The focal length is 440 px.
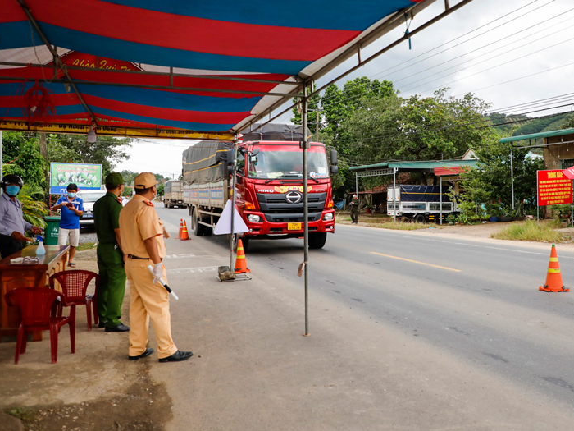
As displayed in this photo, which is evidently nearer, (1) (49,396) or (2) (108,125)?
(1) (49,396)

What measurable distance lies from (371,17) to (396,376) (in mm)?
3285

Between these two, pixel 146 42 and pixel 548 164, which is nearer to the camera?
pixel 146 42

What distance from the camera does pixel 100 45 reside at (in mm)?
4809

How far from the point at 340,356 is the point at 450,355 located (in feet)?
3.80

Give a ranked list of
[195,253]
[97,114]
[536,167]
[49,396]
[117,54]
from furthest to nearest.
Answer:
[536,167] > [195,253] > [97,114] > [117,54] > [49,396]

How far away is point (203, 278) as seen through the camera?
871 centimetres

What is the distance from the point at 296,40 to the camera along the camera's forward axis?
441 cm

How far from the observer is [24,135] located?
57.5ft

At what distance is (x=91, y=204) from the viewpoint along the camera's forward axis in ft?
60.0

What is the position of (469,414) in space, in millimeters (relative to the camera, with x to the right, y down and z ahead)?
(1388, 1510, 3316)

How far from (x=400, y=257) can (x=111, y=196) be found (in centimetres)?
813

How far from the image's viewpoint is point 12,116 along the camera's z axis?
816 cm

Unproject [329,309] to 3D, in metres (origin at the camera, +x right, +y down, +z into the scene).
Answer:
(0.61, 1.37, 6.32)

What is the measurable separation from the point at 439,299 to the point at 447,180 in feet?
77.6

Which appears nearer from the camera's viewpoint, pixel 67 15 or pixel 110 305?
pixel 67 15

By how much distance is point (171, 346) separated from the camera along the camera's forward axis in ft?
14.3

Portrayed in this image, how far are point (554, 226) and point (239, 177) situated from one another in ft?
48.9

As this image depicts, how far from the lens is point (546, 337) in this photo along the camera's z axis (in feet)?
16.6

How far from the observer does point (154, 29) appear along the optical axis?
13.8ft

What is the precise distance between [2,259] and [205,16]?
3.77 metres

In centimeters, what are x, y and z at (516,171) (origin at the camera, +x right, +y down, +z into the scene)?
(1225, -232, 2331)

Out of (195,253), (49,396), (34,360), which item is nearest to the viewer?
(49,396)
